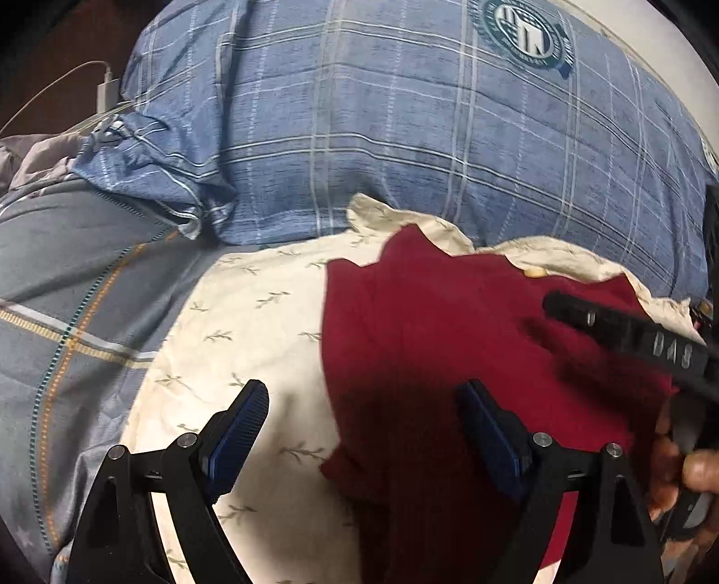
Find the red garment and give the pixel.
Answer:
(450, 350)

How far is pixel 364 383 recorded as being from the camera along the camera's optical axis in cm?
13.7

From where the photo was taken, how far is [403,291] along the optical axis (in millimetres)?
171

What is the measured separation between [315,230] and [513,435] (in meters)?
0.28

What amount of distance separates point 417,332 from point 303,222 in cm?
21.0

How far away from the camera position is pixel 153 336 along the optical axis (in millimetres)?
194

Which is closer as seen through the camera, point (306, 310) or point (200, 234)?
point (306, 310)

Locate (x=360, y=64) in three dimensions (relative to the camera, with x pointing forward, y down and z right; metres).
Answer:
(0.232, -0.244, 0.001)

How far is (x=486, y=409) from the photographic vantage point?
0.08 m

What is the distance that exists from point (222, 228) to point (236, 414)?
27.0cm

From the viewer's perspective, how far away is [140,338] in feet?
0.60

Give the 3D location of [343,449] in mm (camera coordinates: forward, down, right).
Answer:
(125, 77, -8)

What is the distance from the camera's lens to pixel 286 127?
26.0 centimetres

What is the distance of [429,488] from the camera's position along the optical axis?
89mm

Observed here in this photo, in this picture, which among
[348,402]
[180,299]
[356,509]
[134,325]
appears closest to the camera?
[356,509]

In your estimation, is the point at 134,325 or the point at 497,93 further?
the point at 497,93

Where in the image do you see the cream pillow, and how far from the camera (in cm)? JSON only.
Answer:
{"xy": [250, 323], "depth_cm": 19.3}

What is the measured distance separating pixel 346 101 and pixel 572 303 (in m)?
0.27

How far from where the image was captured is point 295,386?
0.508ft
